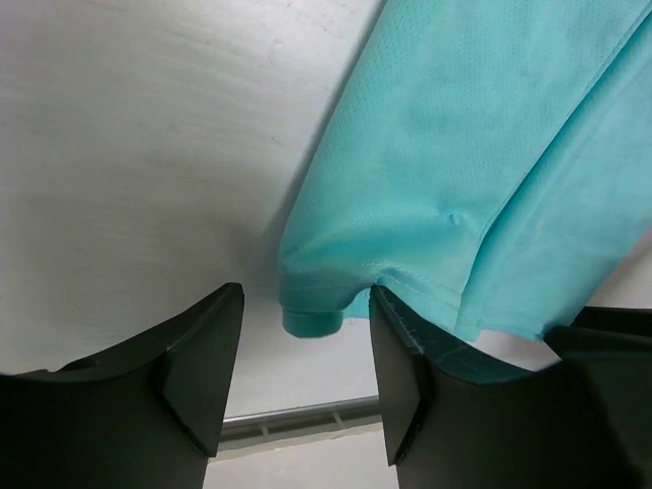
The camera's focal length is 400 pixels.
Q: Let me know the depth of pixel column 535, row 25. Measure in millimeters. No need to be exact. Just the number.
A: 133
Q: Let me know the depth of pixel column 618, row 230. Measure in millimeters. No need to be exact. Just the number.
A: 241
Q: Let me know the depth of pixel column 304, row 245. Measure in millimeters. No need to be exact. Just the number.
A: 150
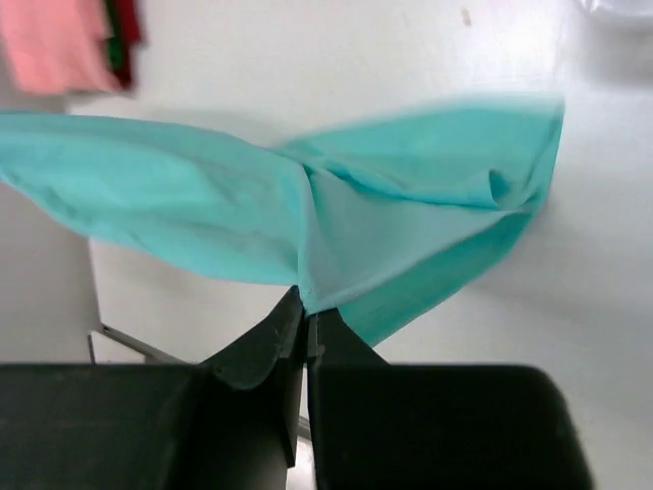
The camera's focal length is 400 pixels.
Q: Let me know the depth of pixel column 191, row 57. Measure in millimeters. No need to be exact. Just the number.
A: 525
Q: Let me know the depth of pixel column 128, row 268. Measure in millimeters. No need to be exact. Just the number.
A: 729
Q: Let me know the depth of pixel column 336, row 106. Measure in millimeters. No need to be exact. Just the number.
A: 426
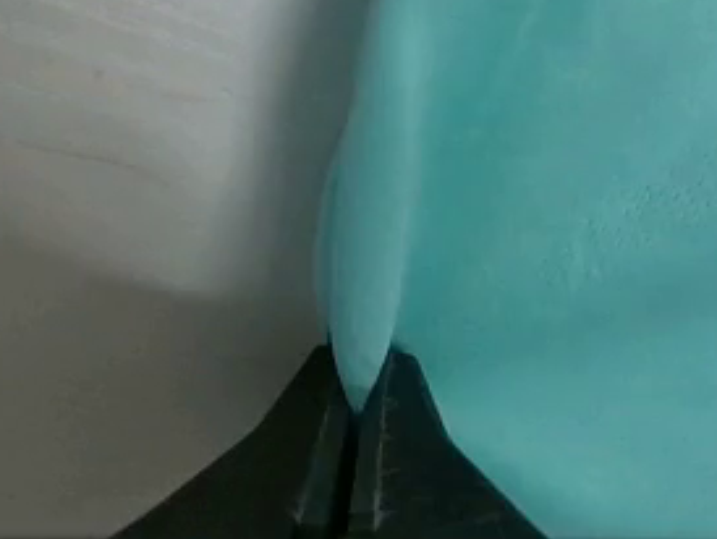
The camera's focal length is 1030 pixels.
Q: Let me know the depth of pixel column 137, row 529. Measure in millimeters. No need to be exact. Just the number.
A: 86
Q: Let me know the depth of pixel column 655, row 9. Measure in millimeters. No need to be exact. Just the number.
A: 135
Q: Let me know the depth of pixel column 126, row 197. Measure in millimeters. No need to be exact. Just the number.
A: 123
